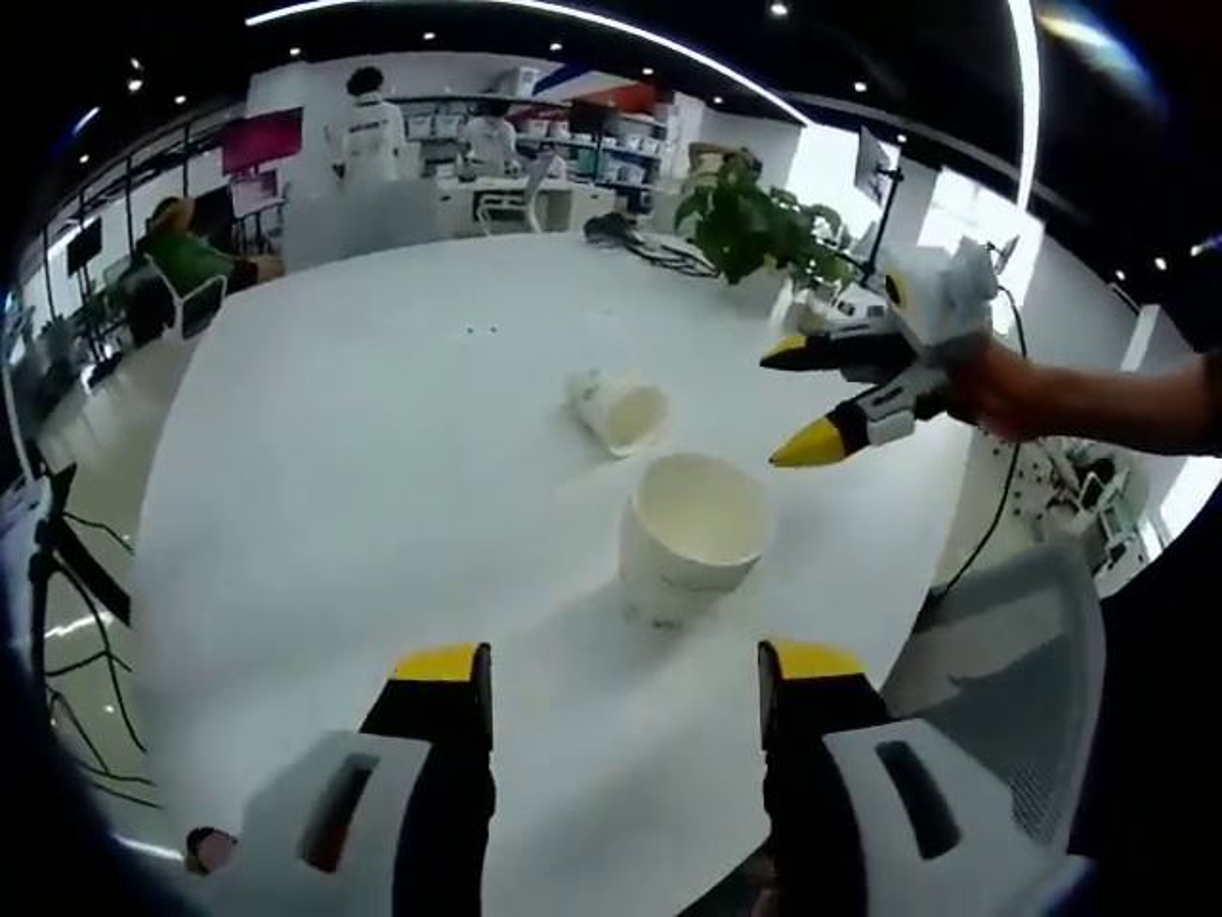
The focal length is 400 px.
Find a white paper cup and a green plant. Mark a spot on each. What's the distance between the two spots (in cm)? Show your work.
White paper cup: pixel (697, 520), depth: about 21.7 cm
Green plant: pixel (753, 228), depth: about 63.5 cm
Gap across the image: about 50.1 cm
Depth gap = 63.5 - 21.7 = 41.8 cm
Distance = sqrt(gap across the image^2 + depth gap^2) = sqrt(50.1^2 + 41.8^2) = 65.2 cm
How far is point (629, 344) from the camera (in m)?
0.553
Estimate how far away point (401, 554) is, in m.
0.257
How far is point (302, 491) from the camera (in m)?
0.270
